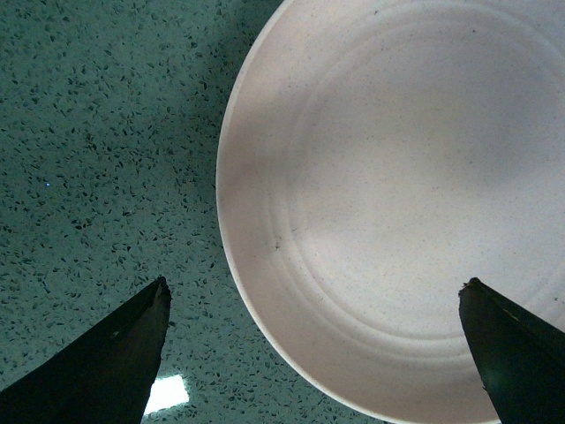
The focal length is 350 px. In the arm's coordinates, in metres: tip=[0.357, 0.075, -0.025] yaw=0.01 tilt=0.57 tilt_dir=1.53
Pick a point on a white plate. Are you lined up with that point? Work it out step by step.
White plate: at (391, 158)
Where the gripper would land: (294, 268)
Error right in the image ≈ 0.047 m
Error up in the image ≈ 0.055 m
Image right, in the arm's axes = (cos(yaw), sin(yaw)) = (cos(0.01), sin(0.01)) = (1.000, 0.010)
Image up, in the arm's axes = (-sin(yaw), cos(yaw)) = (-0.010, 1.000)
Move = error right × image right + error up × image up = 0.047 × (1.000, 0.010) + 0.055 × (-0.010, 1.000) = (0.046, 0.055) m
New position = tip + move = (0.357, 0.075) + (0.046, 0.055) = (0.403, 0.130) m
Length of the move = √(0.046² + 0.055²) = 0.072 m
Lined up (within 0.02 m)? 0.072 ≥ 0.02, so no
